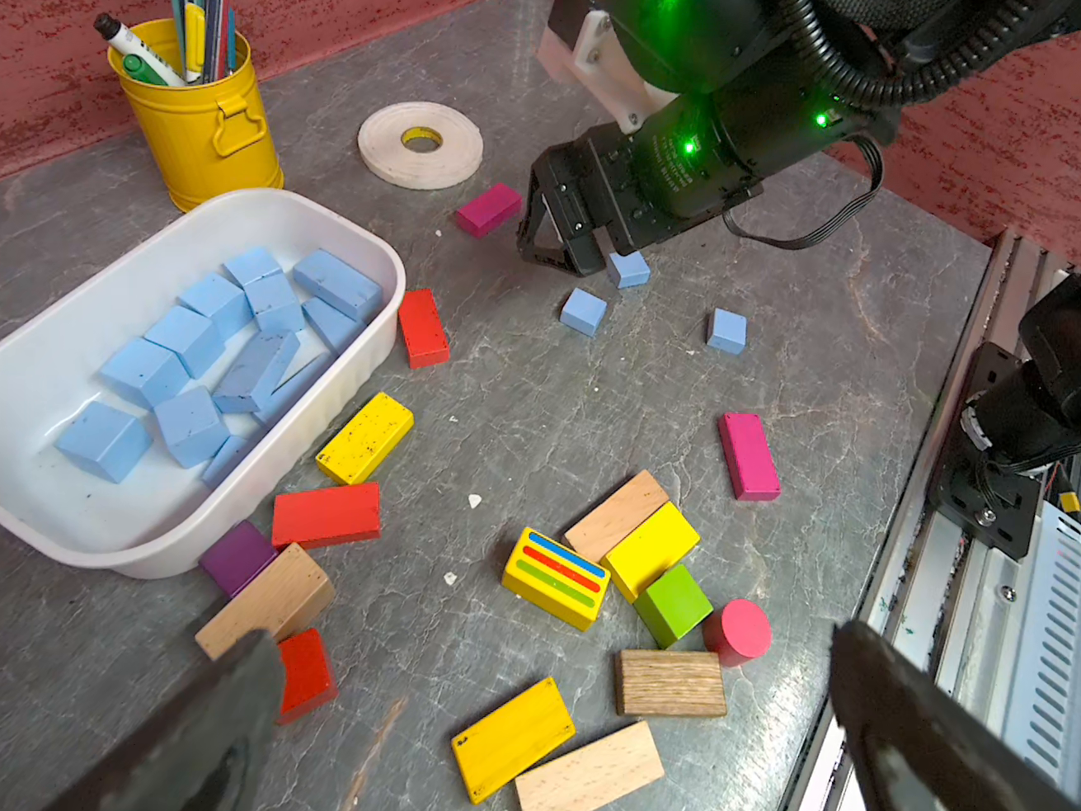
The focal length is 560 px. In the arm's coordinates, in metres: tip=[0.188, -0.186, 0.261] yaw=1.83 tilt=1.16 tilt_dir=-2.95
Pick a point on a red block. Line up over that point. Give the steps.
Red block: pixel (322, 518)
Where the gripper would land: (487, 761)
Offset right in the picture ~ -0.107 m
Offset up in the picture ~ 0.110 m
Picture right, in the arm's axes = (cos(yaw), sin(yaw)) = (cos(1.83), sin(1.83)) = (-0.256, 0.967)
Picture up, in the arm's axes = (-sin(yaw), cos(yaw)) = (-0.967, -0.256)
Move = offset right * picture right + offset up * picture up = -0.107 * (-0.256, 0.967) + 0.110 * (-0.967, -0.256) = (-0.079, -0.132) m
Target = tip + move = (0.188, -0.186) + (-0.079, -0.132) = (0.109, -0.318) m
Length of the move = sqrt((-0.079)**2 + (-0.132)**2) = 0.154 m
Lined up before the move (within 0.02 m)? 0.154 >= 0.02, so no
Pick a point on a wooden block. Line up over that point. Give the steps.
Wooden block: pixel (278, 604)
Where the gripper would land: (487, 761)
Offset right in the picture ~ -0.114 m
Offset up in the picture ~ 0.060 m
Picture right, in the arm's axes = (cos(yaw), sin(yaw)) = (cos(1.83), sin(1.83)) = (-0.256, 0.967)
Picture up, in the arm's axes = (-sin(yaw), cos(yaw)) = (-0.967, -0.256)
Move = offset right * picture right + offset up * picture up = -0.114 * (-0.256, 0.967) + 0.060 * (-0.967, -0.256) = (-0.029, -0.126) m
Target = tip + move = (0.188, -0.186) + (-0.029, -0.126) = (0.159, -0.312) m
Length of the move = sqrt((-0.029)**2 + (-0.126)**2) = 0.129 m
Lined up before the move (within 0.02 m)? 0.129 >= 0.02, so no
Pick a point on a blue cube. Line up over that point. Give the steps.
Blue cube: pixel (108, 439)
Where the gripper would land: (487, 761)
Offset right in the picture ~ -0.233 m
Offset up in the picture ~ 0.140 m
Picture right, in the arm's axes = (cos(yaw), sin(yaw)) = (cos(1.83), sin(1.83)) = (-0.256, 0.967)
Picture up, in the arm's axes = (-sin(yaw), cos(yaw)) = (-0.967, -0.256)
Move = offset right * picture right + offset up * picture up = -0.233 * (-0.256, 0.967) + 0.140 * (-0.967, -0.256) = (-0.076, -0.261) m
Target = tip + move = (0.188, -0.186) + (-0.076, -0.261) = (0.112, -0.447) m
Length of the move = sqrt((-0.076)**2 + (-0.261)**2) = 0.272 m
Lined up before the move (within 0.02 m)? 0.272 >= 0.02, so no
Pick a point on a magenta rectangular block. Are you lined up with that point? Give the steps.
Magenta rectangular block: pixel (756, 483)
Where the gripper would land: (487, 761)
Offset right in the picture ~ 0.178 m
Offset up in the picture ~ 0.150 m
Picture right, in the arm's axes = (cos(yaw), sin(yaw)) = (cos(1.83), sin(1.83)) = (-0.256, 0.967)
Picture up, in the arm's axes = (-sin(yaw), cos(yaw)) = (-0.967, -0.256)
Move = offset right * picture right + offset up * picture up = 0.178 * (-0.256, 0.967) + 0.150 * (-0.967, -0.256) = (-0.191, 0.134) m
Target = tip + move = (0.188, -0.186) + (-0.191, 0.134) = (-0.003, -0.052) m
Length of the move = sqrt((-0.191)**2 + 0.134**2) = 0.233 m
Lined up (within 0.02 m)? 0.233 >= 0.02, so no
